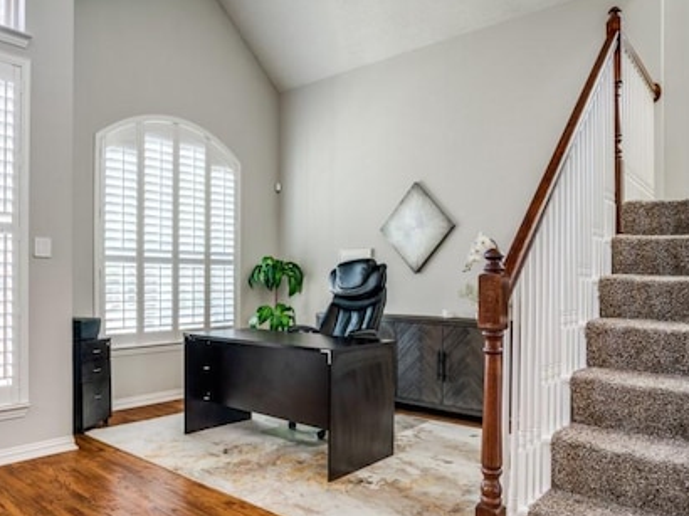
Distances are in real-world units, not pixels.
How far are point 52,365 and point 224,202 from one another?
2811mm

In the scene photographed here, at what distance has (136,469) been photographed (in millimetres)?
3151

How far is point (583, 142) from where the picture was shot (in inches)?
99.7

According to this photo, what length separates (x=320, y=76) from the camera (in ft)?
20.5

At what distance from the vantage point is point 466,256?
5118mm

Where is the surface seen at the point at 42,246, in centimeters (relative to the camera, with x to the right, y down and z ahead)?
(-196, -8, 336)

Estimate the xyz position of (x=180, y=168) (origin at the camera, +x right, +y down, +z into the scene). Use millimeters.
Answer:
(-1640, -884, 5342)

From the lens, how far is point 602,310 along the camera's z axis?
2.75 m

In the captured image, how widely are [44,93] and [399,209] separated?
3319 millimetres

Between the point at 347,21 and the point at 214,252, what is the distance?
2672 millimetres

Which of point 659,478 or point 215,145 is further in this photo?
point 215,145

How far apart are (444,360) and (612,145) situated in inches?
87.6

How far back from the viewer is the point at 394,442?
373 centimetres

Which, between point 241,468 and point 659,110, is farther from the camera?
point 659,110

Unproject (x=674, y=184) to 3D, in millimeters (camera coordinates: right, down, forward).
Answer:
(2365, -526, 4323)

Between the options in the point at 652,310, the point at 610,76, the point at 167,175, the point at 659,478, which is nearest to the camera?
the point at 659,478

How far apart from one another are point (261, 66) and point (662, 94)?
4022mm

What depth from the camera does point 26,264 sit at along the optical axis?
10.7 feet

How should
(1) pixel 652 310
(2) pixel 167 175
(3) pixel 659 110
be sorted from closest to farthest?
(1) pixel 652 310 < (3) pixel 659 110 < (2) pixel 167 175

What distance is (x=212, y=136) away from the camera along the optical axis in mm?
5705

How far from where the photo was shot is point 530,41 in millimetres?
4915

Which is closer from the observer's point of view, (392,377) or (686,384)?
(686,384)

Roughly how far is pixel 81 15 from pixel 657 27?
4588mm
